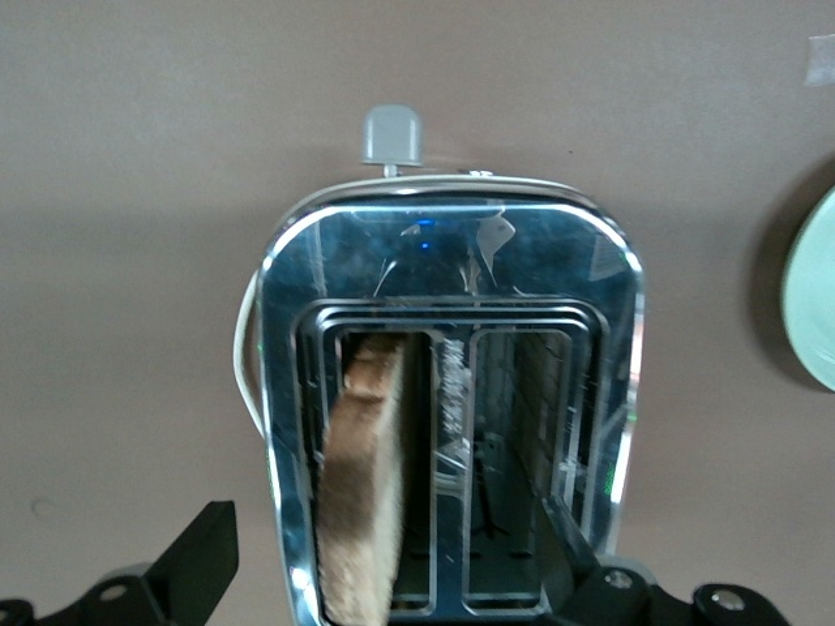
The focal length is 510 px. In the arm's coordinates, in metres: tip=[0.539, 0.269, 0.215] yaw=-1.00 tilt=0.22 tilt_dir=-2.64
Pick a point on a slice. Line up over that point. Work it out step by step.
Slice: pixel (362, 496)
Where the gripper would land: (393, 476)
Gap right in the image ≈ -0.009 m
Gap up in the image ≈ 0.004 m
Image right, in the arm's axes = (cos(yaw), sin(yaw)) = (cos(-1.00), sin(-1.00)) = (0.540, -0.841)
Image up, in the arm's axes = (-sin(yaw), cos(yaw)) = (0.841, 0.540)
Move = gap right · image right + gap up · image up = -0.009 · (0.540, -0.841) + 0.004 · (0.841, 0.540) = (-0.001, 0.010) m
Target = tip + move = (0.539, 0.269) + (-0.001, 0.010) = (0.538, 0.279) m
Length of the move = √((-0.001)² + 0.010²) = 0.010 m
Lined up already (within 0.02 m)? 0.010 < 0.02, so yes
